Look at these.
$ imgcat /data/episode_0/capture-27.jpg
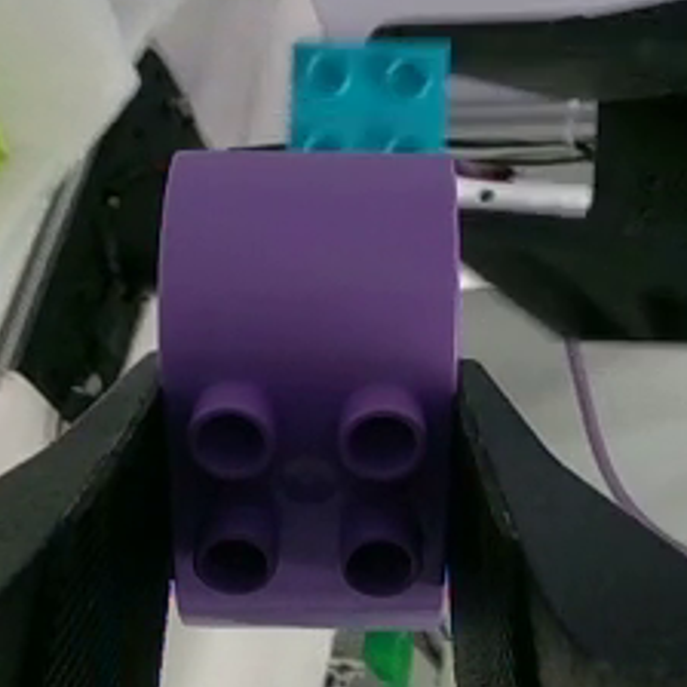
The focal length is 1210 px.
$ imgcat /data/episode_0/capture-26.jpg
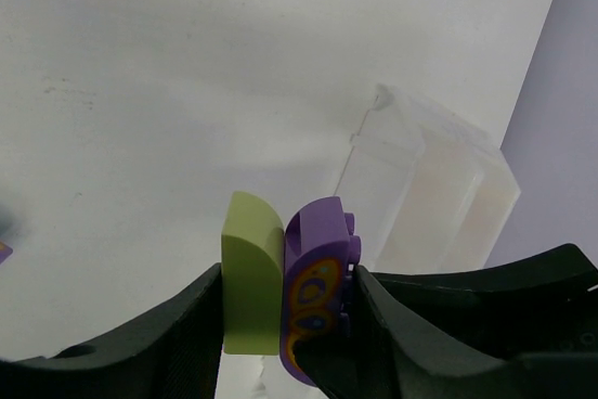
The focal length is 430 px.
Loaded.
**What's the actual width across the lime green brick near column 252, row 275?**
2 centimetres

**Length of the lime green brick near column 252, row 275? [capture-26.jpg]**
5 centimetres

